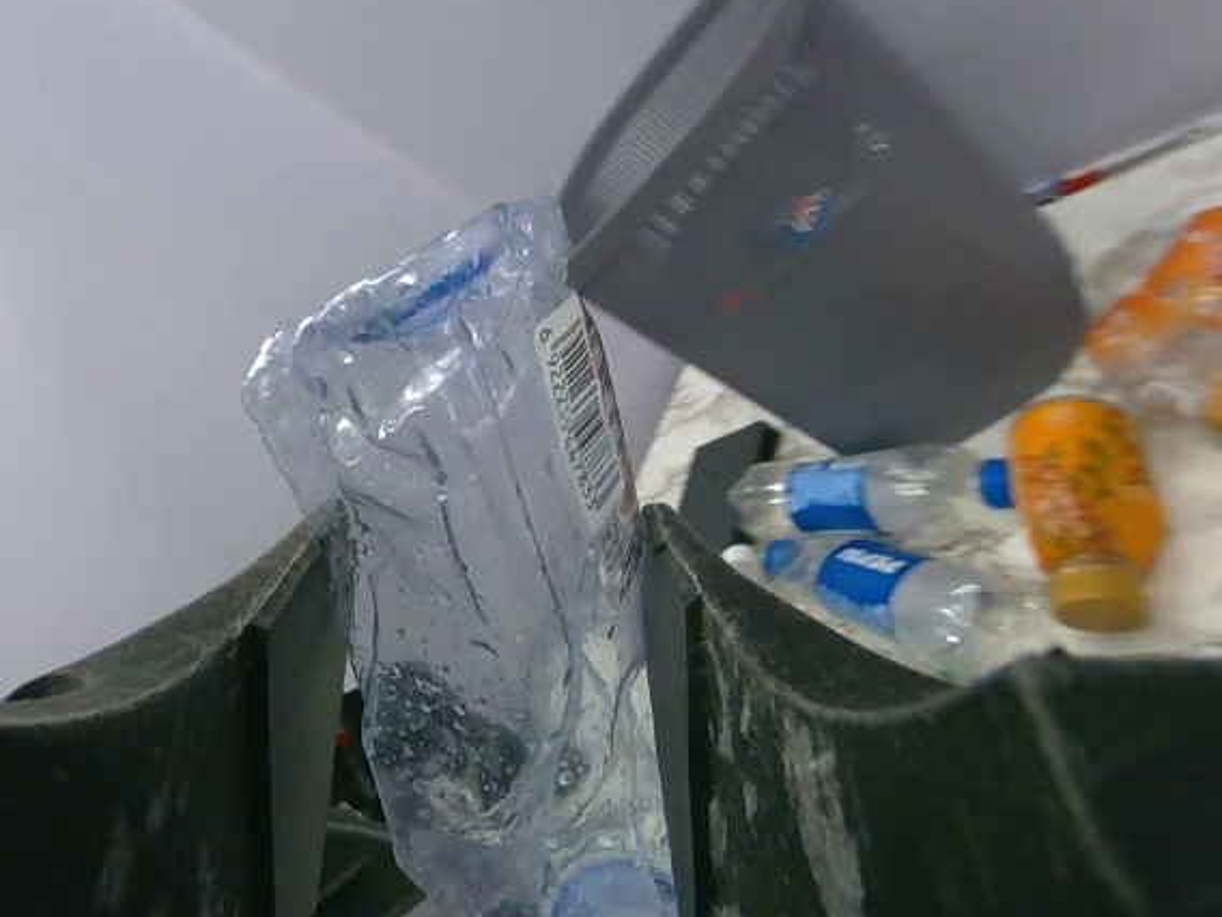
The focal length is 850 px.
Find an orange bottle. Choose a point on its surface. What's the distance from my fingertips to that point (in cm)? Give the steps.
Where the fingertips would meet: at (507, 519), depth: about 14.9 cm
Orange bottle: at (1081, 476), depth: about 42.1 cm
Forward = object depth - fingertip depth = 42.1 - 14.9 = 27.2 cm
Right of the fingertips: about 27.8 cm
Down from the fingertips: about 1.5 cm
Distance = sqrt(forward^2 + right^2 + down^2) = sqrt(27.2^2 + 27.8^2 + 1.5^2) = 38.9 cm
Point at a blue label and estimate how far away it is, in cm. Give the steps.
Location: (827, 500)
Edges: (832, 461), (832, 528)
Apparent size = 528 - 461 = 67 px
Actual size: about 4.7 cm
Distance = focal length * actual size / apparent size = 850 * 4.7 / 67 = 59.6 cm
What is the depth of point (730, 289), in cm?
51.9
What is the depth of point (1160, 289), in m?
0.450
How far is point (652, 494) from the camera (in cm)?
94.1
